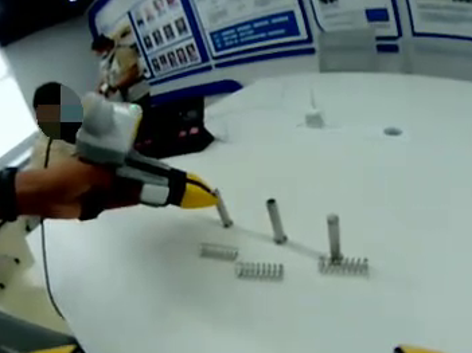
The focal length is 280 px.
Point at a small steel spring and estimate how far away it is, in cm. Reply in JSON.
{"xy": [248, 270], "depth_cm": 31.2}
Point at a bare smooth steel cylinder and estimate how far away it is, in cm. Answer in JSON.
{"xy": [280, 236], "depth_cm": 32.7}
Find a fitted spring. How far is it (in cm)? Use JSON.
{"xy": [346, 266], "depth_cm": 27.3}
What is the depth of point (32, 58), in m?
2.846
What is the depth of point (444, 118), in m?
0.474
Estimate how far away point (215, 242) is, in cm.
36.9
